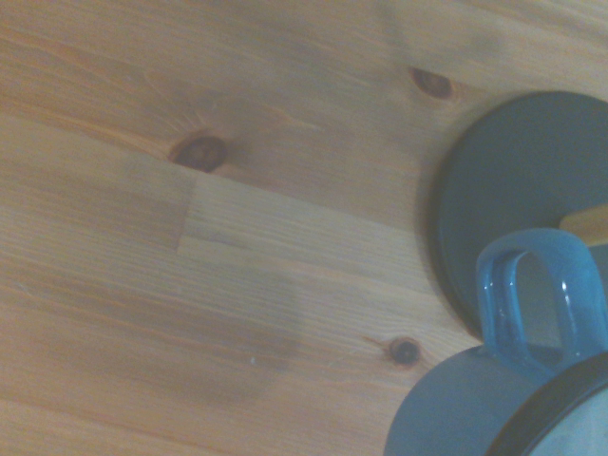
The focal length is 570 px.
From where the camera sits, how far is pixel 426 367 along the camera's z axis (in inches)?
12.55

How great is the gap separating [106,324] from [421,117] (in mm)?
209

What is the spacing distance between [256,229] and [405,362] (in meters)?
0.11

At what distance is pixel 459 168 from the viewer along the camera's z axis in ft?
1.05

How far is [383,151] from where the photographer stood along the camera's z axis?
1.080 ft

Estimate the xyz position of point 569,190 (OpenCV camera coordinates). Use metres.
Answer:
(0.151, -0.025, 0.326)

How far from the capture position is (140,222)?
309 millimetres

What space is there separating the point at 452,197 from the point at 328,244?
7.3 cm

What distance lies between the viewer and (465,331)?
1.058 ft

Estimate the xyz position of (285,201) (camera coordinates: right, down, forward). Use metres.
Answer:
(-0.009, -0.018, 0.319)

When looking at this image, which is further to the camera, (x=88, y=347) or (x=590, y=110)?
(x=590, y=110)

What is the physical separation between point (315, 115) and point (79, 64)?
0.433 ft

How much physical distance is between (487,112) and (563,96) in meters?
0.04

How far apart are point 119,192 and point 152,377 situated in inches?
3.93

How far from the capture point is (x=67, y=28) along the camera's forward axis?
317 millimetres

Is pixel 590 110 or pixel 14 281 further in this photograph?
pixel 590 110

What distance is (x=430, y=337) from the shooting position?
0.32 m

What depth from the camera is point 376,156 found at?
32.8cm

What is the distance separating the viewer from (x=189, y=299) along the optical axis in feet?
1.01

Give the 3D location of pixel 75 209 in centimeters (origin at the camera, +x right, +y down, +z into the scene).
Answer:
(-11.9, -1.4, 30.6)

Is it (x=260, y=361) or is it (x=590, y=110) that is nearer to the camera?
(x=260, y=361)
